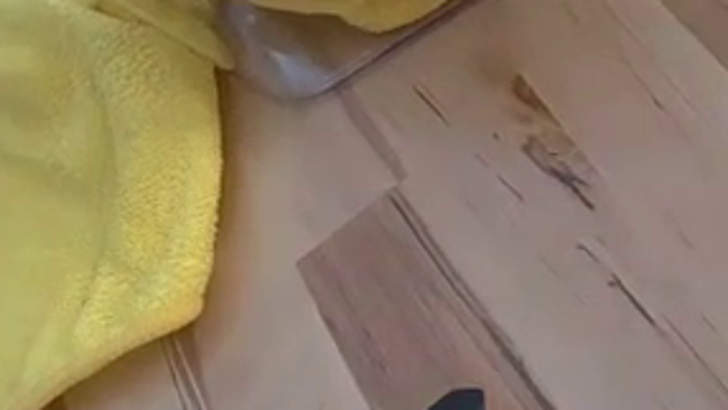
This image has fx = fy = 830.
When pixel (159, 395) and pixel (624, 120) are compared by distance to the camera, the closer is pixel (624, 120).
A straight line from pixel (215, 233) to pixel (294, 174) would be 0.030 m long.
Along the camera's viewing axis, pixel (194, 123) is 0.282 m out.
